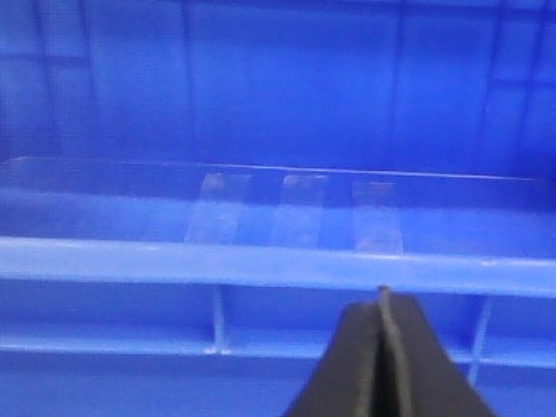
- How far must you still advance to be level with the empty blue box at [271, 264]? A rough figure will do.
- 2 inches.
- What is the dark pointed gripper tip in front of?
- A blue plastic surface
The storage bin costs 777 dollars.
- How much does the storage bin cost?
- 777 dollars
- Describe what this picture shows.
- A close view of a blue plastic bin or crate with ribbed walls, with a dark pointed gripper tip at the bottom of the frame.
